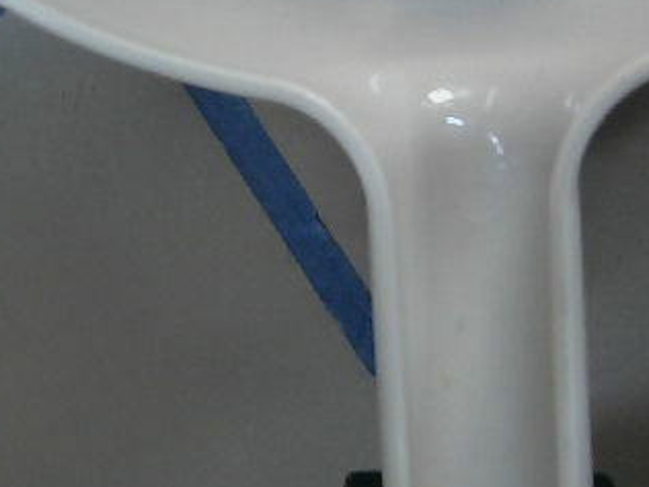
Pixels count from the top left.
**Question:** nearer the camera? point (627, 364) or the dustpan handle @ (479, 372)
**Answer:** dustpan handle @ (479, 372)

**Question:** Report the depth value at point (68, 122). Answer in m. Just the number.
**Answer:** 0.212

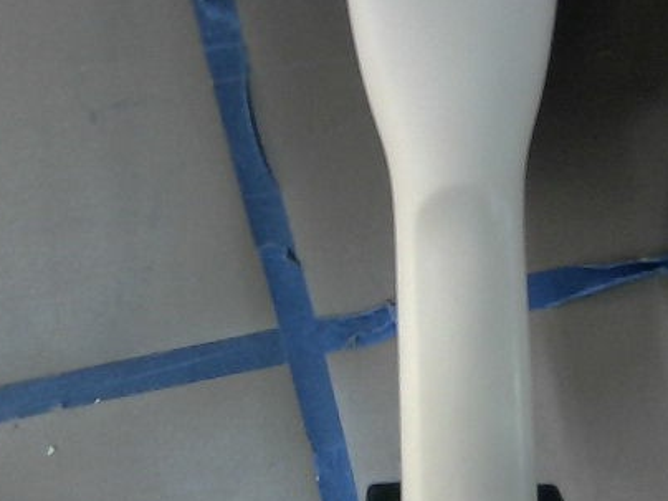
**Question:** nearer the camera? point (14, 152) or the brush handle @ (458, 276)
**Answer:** brush handle @ (458, 276)

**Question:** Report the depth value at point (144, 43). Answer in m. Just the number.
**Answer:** 0.191

